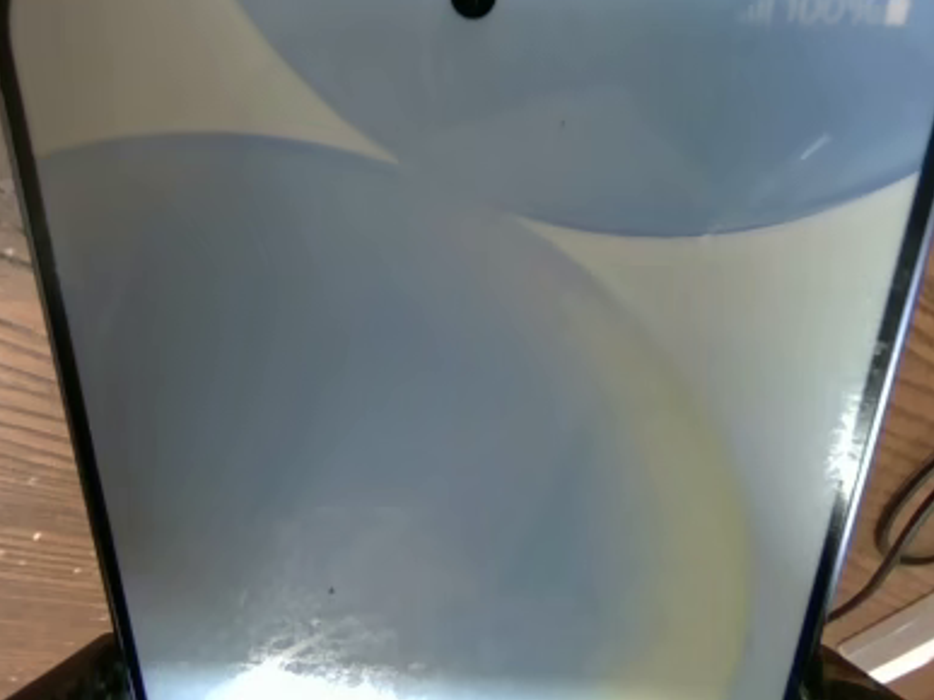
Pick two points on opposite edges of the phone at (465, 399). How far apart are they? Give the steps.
Real size ~ 7.4 cm
Edges: (66, 399), (884, 399)
Size in pixels = 884 - 66 = 818 px
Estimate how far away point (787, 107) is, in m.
0.06
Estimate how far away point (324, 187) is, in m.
0.06
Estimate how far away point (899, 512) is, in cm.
34.7
